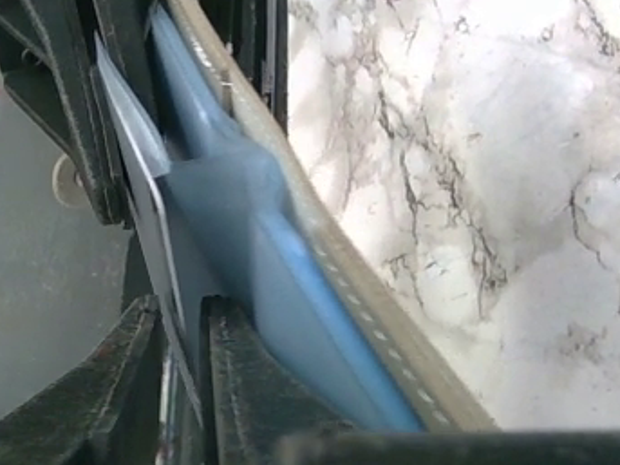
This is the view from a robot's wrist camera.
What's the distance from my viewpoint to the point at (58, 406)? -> 0.087 metres
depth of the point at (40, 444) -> 0.073 metres
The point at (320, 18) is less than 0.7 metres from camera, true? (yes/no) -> yes
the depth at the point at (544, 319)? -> 0.262 metres
